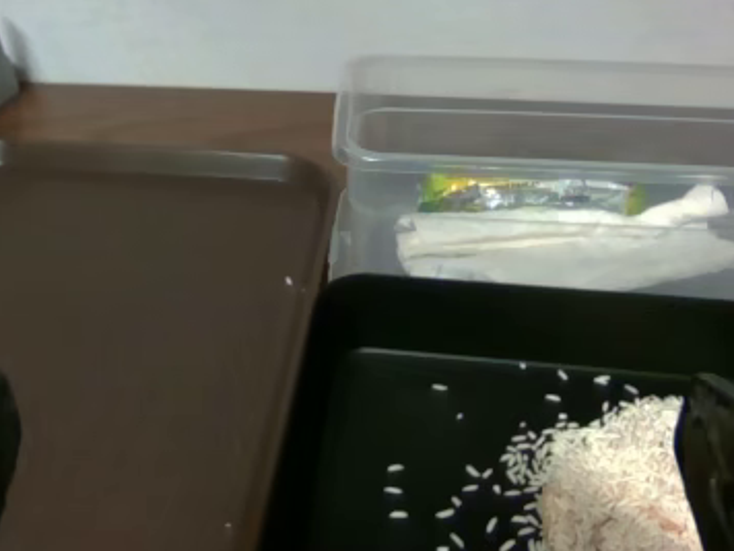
**How far the fingers are from the black tray near <510, 355>? Round it. Spell it out.**
Twenty-five centimetres.

